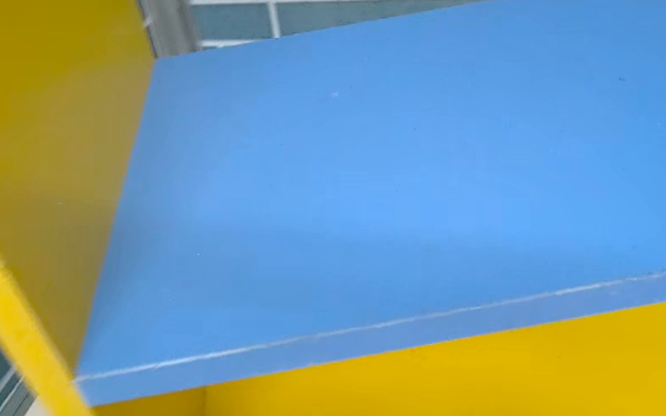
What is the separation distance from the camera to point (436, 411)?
293 mm

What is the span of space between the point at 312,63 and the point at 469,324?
165mm

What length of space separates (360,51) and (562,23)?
10.4cm

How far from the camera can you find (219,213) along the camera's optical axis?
8.39 inches

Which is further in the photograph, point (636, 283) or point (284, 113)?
point (284, 113)

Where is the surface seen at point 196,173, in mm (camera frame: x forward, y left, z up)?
(233, 56, 13)

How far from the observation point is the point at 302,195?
0.215 meters

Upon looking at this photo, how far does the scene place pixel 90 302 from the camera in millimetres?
183

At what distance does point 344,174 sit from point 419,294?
0.063 meters

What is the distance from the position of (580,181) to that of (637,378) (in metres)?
0.141

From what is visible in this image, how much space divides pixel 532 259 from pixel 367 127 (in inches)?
3.64

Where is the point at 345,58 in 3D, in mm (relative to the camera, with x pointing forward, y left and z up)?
(293, -6, 72)

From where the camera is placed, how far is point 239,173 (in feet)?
0.754

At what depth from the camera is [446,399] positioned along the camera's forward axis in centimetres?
29.6

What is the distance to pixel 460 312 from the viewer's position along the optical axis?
172 mm

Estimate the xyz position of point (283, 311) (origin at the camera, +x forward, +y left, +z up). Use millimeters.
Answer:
(177, 15, -30)

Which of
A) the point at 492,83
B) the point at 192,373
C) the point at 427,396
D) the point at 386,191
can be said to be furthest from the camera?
the point at 427,396

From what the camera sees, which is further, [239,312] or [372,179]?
[372,179]

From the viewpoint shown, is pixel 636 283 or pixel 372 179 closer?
pixel 636 283

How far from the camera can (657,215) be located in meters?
0.186

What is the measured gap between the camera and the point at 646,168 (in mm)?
204

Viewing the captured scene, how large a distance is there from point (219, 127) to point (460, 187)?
0.113 metres

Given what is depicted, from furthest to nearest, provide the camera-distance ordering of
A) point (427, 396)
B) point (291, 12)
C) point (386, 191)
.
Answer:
point (291, 12), point (427, 396), point (386, 191)
